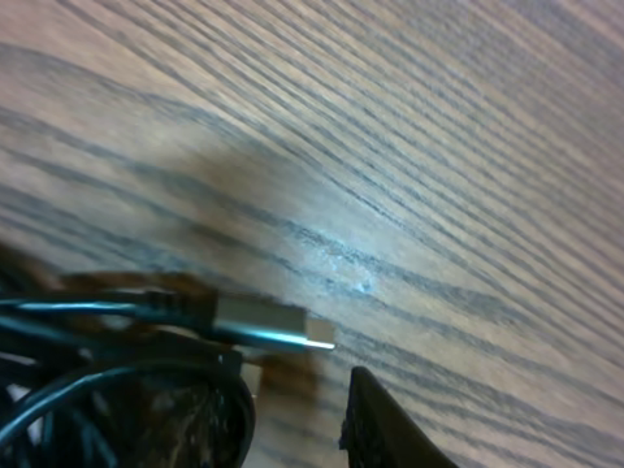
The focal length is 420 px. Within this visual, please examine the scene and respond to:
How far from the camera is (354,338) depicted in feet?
0.397

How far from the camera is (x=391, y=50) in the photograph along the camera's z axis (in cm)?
12.8

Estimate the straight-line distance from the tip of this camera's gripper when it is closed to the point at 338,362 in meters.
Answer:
0.027

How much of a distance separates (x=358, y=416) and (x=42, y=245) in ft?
0.294

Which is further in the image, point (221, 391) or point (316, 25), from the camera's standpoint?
point (316, 25)

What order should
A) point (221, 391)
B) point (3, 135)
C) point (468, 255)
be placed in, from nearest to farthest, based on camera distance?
1. point (221, 391)
2. point (3, 135)
3. point (468, 255)

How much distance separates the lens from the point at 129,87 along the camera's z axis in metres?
0.113

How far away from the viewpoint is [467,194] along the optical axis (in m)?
0.129

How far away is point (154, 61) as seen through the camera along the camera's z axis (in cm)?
11.5

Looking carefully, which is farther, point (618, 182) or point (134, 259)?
point (618, 182)

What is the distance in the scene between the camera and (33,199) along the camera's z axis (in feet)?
0.353

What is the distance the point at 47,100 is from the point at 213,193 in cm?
5.0

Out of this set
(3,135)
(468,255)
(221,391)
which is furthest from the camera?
(468,255)

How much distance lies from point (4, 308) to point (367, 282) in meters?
0.092

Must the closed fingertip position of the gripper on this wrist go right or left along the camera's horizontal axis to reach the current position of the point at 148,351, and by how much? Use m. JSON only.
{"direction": "left", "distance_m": 0.035}

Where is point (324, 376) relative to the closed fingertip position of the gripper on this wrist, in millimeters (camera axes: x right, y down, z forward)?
(7, 6, 24)

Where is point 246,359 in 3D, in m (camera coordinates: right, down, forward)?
(-0.018, 0.034, 0.115)

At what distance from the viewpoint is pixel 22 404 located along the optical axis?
3.48 inches

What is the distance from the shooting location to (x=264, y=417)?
116 mm

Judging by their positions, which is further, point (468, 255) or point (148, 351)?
point (468, 255)

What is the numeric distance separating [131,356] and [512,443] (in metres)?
0.112

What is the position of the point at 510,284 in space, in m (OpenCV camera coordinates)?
(0.060, 0.015, 0.130)

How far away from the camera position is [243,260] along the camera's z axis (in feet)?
0.383

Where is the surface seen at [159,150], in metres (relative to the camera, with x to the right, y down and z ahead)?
(-0.042, -0.023, 0.114)

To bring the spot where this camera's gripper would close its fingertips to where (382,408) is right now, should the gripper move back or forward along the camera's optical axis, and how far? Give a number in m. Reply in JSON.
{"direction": "back", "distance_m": 0.023}

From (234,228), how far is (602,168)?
0.391 ft

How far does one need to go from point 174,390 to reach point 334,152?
0.077 metres
